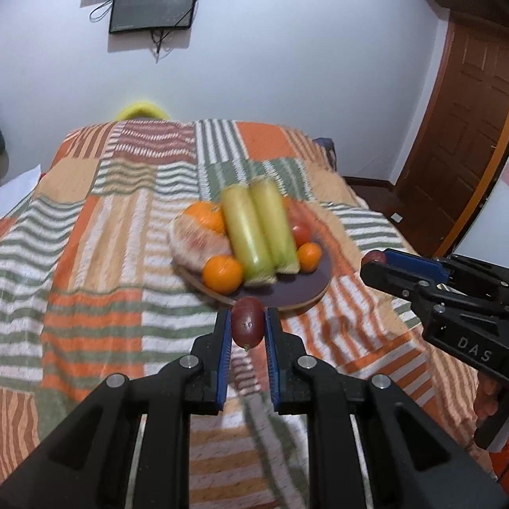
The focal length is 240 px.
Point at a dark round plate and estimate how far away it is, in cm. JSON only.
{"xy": [298, 290], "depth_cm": 25.4}
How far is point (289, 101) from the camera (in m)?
1.225
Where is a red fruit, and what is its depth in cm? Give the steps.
Pixel: (247, 312)
Edge pixels: (247, 297), (247, 350)
Size in pixels = 350 - 297 = 53 px
Real size ≈ 2.8 cm
Distance from the camera = focal length * real size / size in pixels = 240 * 2.8 / 53 = 12.7 cm
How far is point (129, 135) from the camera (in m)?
0.429
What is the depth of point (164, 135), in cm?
47.3
